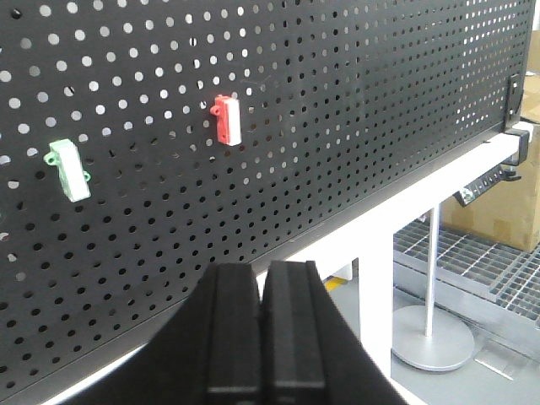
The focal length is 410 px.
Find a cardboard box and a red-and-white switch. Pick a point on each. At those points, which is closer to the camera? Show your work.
Cardboard box: pixel (506, 223), depth ≈ 140.0 cm
Red-and-white switch: pixel (229, 118), depth ≈ 32.8 cm
Compare the depths: 32.8 < 140.0
Closer: red-and-white switch
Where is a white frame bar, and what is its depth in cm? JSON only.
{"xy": [422, 190], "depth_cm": 56.3}
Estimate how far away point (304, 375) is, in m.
0.07
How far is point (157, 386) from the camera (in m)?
0.06
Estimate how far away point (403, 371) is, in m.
1.27
